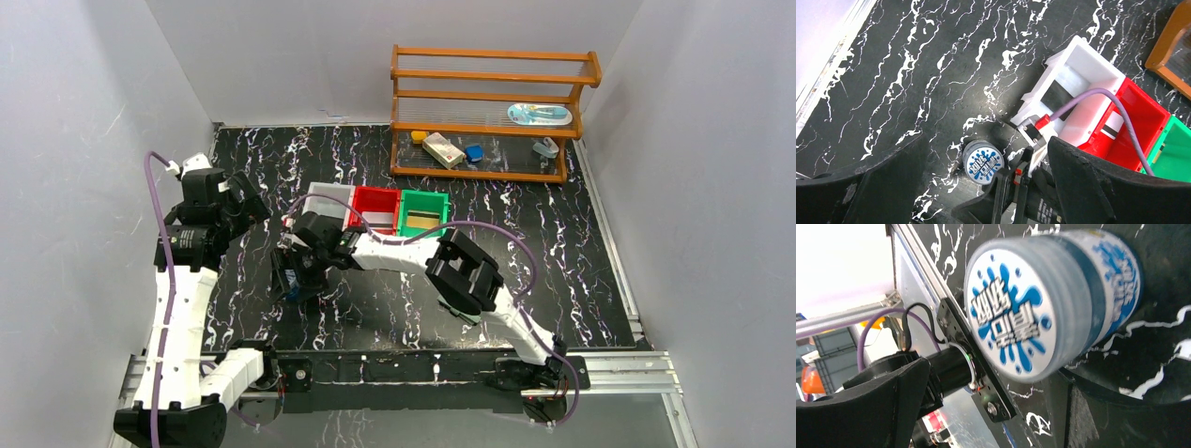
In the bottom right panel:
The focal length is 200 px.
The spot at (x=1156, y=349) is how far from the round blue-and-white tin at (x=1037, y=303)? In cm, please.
8.3 cm.
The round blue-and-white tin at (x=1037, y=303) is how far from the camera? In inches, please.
2.9 in.
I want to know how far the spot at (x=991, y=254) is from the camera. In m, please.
0.082 m.
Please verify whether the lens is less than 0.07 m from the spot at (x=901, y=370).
No.
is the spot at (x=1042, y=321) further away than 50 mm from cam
Yes.
